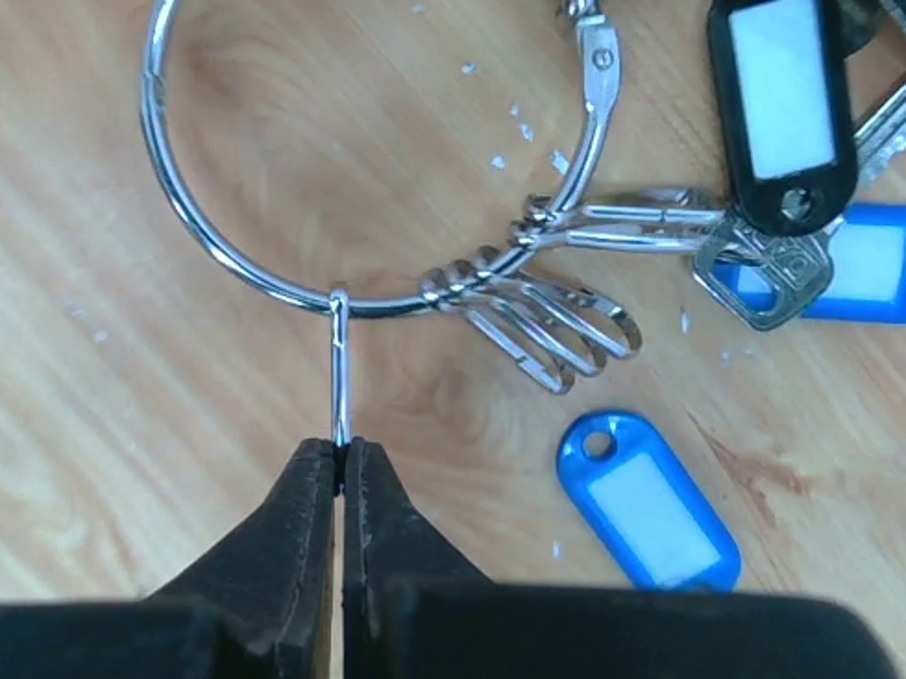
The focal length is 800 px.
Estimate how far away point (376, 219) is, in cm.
15.7
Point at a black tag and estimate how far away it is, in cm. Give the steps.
Position in the image: (773, 26)
Edges: (717, 107), (847, 88)
Apparent size = sqrt((847 - 717)**2 + (107 - 88)**2) = 131 px
Real size ~ 2.2 cm
Distance = focal length * real size / apparent size = 800 * 2.2 / 131 = 13.4 cm
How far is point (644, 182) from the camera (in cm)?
15.1
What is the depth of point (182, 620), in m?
0.035
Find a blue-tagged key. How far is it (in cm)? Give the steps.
Position in the image: (642, 504)
Edges: (603, 541), (690, 479)
Apparent size = sqrt((690 - 603)**2 + (541 - 479)**2) = 107 px
Real size ~ 2.1 cm
Distance = focal length * real size / apparent size = 800 * 2.1 / 107 = 15.7 cm
